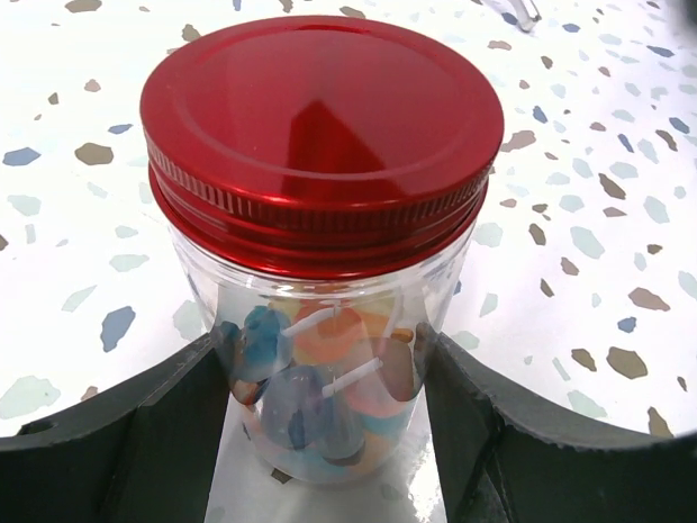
1. Depth reading at pixel (512, 510) (cm)? Just the number.
6.8
2. If you stretched a string from pixel (535, 100) straight to pixel (523, 406), how long would it be (cm)? Just the number.
26.3
3. Estimate depth: pixel (523, 406). Give it in cm. Just the number.
8.2
4. Camera distance of pixel (358, 389) (cm)? Just the number.
9.5
5. Estimate the distance that separates pixel (340, 60) and pixel (358, 389). Give it in cm. Just the number.
6.7
